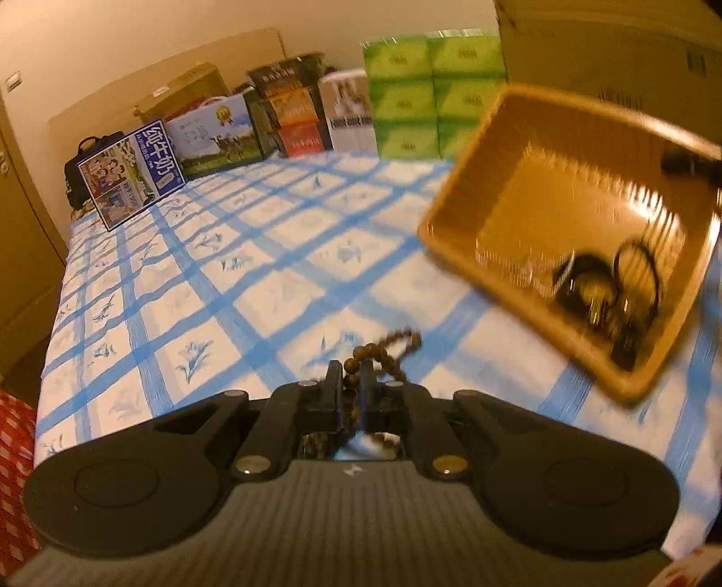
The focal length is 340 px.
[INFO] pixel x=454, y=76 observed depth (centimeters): 48.4
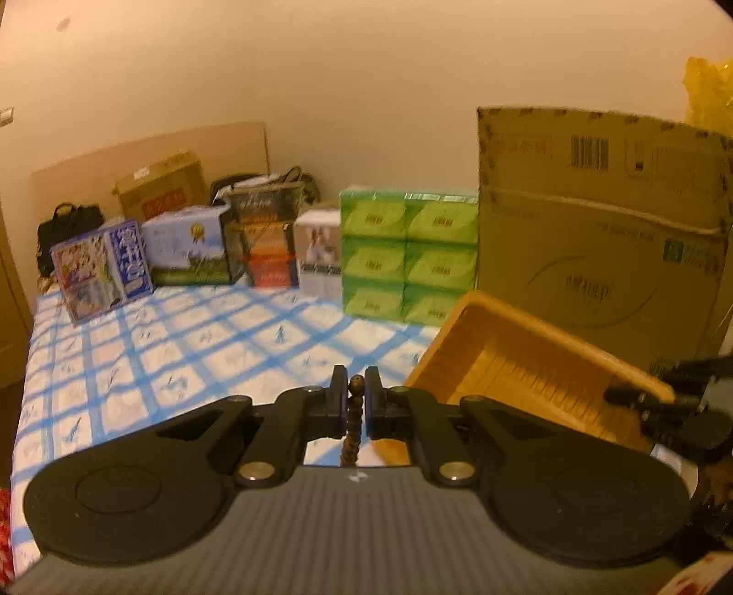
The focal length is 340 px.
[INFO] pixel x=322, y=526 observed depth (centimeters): 4.6
